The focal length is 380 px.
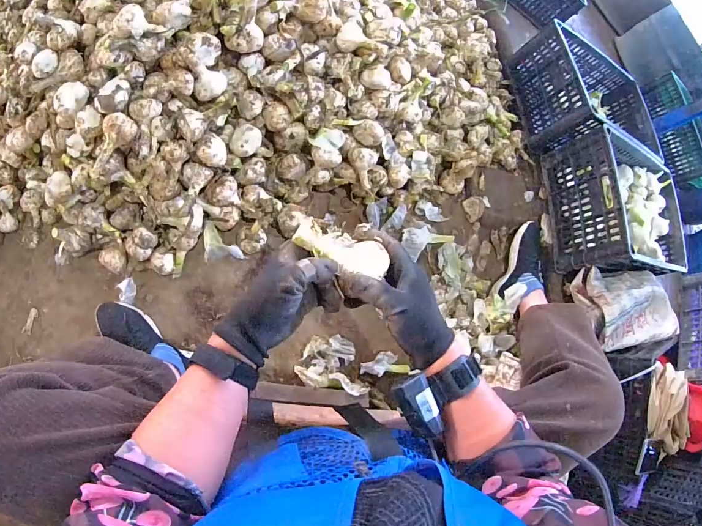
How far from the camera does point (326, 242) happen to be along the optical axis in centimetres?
38.6

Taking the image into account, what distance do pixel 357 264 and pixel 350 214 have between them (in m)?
0.357

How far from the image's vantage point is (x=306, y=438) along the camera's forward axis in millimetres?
340

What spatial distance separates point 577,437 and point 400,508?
1.292 ft

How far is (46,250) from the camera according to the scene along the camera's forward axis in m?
0.532

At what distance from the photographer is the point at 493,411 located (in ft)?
1.159

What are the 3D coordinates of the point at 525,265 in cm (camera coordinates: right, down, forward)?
(41.3, 0.1, 82.0)

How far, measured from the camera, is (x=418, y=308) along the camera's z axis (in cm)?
36.7

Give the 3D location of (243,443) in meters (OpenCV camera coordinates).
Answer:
(-0.106, 0.186, 0.344)

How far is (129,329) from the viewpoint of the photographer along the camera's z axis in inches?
21.02

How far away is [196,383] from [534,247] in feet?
2.654

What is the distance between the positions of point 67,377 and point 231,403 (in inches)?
6.79

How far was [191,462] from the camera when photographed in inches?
10.64

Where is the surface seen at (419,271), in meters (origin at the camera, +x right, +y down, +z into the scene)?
(0.071, 0.008, 0.389)

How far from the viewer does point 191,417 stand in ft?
0.930

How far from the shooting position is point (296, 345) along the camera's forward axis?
65.5 centimetres

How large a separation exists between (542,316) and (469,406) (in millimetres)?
391
